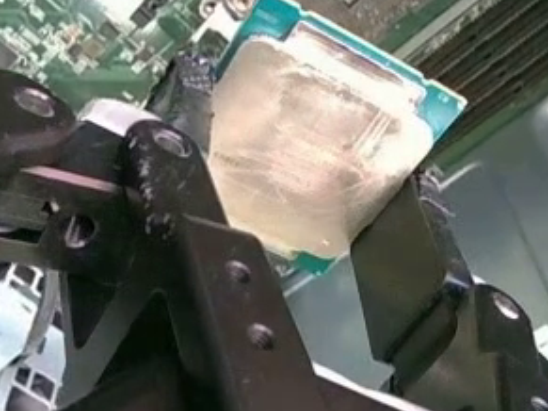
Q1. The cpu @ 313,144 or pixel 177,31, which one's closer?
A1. The cpu @ 313,144.

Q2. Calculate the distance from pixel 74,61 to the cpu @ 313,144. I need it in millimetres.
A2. 177 mm.

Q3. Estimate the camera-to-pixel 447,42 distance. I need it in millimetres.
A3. 288 mm.

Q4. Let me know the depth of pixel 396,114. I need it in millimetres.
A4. 139 mm.

